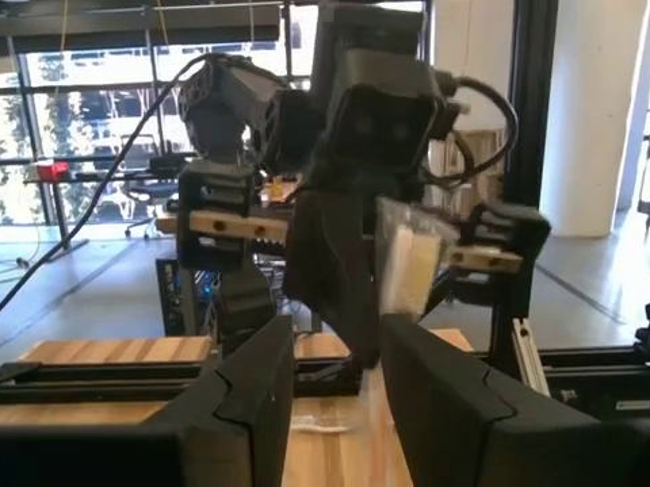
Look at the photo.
Question: between point (283, 244) and point (102, 295) which is further from camera
Answer: point (102, 295)

Question: How far apart, point to point, are point (25, 31) and point (102, 295)?
Answer: about 2.73 m

Question: So how far away from us is point (562, 318) in this picture?
Answer: about 2.58 m

Question: Depth estimate for point (432, 56), please.
Answer: about 3.76 m

Question: Checking: how far is point (283, 244) from point (562, 318)?
Answer: about 2.76 m

Question: From where the camera stands, is point (117, 379) or point (194, 39) closer?
Answer: point (117, 379)

Question: Taking depth into account, what's the distance between point (432, 56) and point (194, 39)?
Answer: about 2.10 m

Question: Point (25, 31) is how far from the camera?
Answer: about 3.86 m

